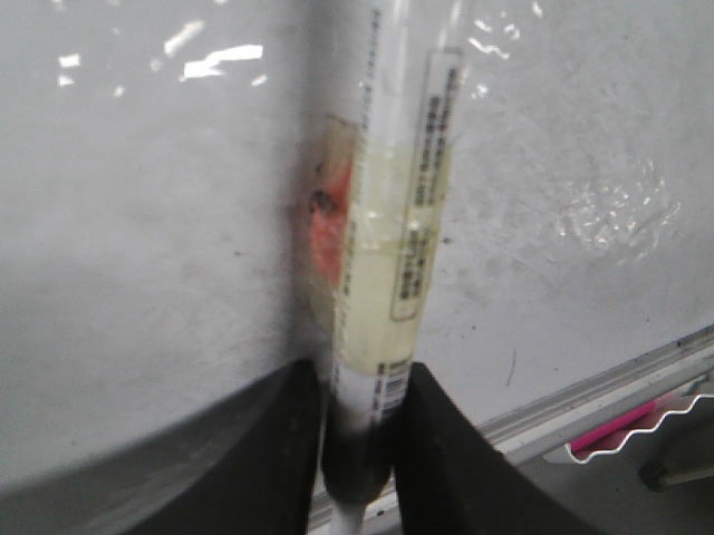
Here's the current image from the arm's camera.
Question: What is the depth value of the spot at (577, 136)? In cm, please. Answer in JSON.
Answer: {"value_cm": 14.2}

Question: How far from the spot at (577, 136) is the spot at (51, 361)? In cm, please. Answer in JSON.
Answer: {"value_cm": 12.7}

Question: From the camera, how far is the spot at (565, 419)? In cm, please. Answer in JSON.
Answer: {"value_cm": 18.4}

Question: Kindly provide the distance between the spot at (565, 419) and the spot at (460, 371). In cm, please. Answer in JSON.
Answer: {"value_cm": 5.6}

